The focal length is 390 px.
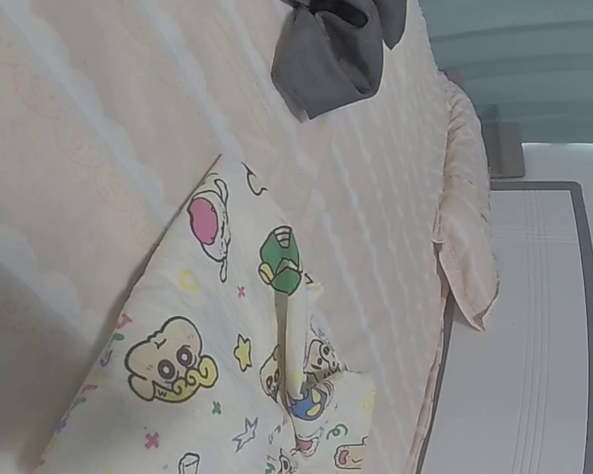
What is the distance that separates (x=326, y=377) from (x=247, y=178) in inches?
7.79

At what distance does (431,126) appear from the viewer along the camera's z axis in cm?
97.8

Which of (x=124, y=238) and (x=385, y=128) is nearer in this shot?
(x=124, y=238)

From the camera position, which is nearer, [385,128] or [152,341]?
[152,341]

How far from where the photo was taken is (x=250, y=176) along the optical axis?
25.1 centimetres

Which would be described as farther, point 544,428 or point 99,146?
point 544,428

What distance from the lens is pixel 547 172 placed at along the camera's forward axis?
4.795 ft

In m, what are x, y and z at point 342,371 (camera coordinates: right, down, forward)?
(0.042, 0.115, 0.332)

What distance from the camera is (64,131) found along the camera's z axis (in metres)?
0.153

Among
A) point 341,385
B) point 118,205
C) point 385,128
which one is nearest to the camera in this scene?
point 118,205

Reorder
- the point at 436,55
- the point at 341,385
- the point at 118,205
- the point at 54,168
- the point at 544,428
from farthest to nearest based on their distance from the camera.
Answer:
1. the point at 436,55
2. the point at 544,428
3. the point at 341,385
4. the point at 118,205
5. the point at 54,168

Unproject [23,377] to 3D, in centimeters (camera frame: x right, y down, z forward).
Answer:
(-11.0, 5.5, 12.7)

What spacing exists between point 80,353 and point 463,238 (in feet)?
3.074

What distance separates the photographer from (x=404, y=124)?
2.333ft

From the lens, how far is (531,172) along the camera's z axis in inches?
58.81

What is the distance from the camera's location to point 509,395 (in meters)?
0.927

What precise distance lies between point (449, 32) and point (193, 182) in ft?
5.167

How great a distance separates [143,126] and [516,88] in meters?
1.770

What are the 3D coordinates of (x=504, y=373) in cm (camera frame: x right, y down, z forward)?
(56.3, 33.5, 97.3)

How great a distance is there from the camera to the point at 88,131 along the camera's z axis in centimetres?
16.4

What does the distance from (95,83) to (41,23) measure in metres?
0.038

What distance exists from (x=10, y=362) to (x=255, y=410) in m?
0.140

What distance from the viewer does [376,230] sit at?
538 millimetres
